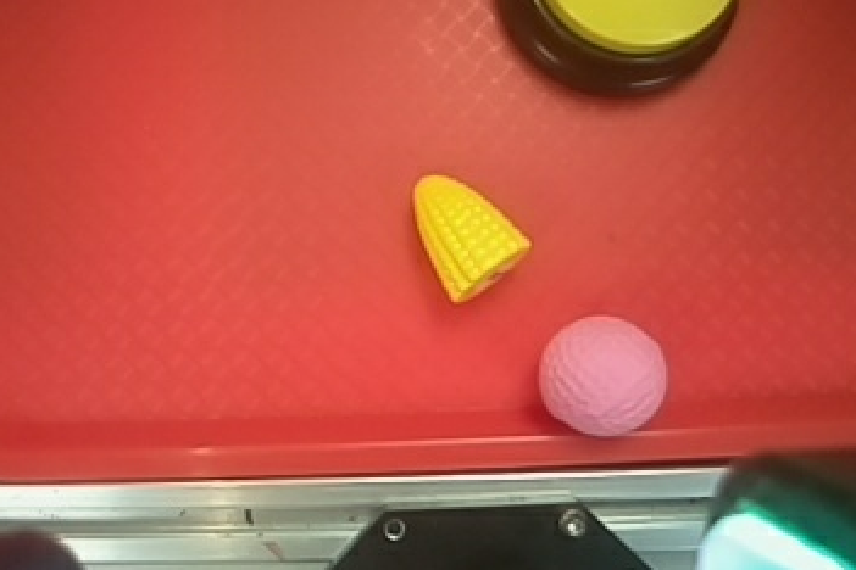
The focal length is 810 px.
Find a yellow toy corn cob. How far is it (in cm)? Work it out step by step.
Location: (474, 244)
Edges: (428, 254), (490, 202)
Span in the image = sqrt((490 - 428)**2 + (254 - 202)**2) = 81 px
Actual span ~ 2.8 cm
Depth = focal length * actual span / span in the image = 810 * 2.8 / 81 = 28.0 cm
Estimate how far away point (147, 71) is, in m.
0.294
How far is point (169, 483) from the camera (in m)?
0.282
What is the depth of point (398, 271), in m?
0.290
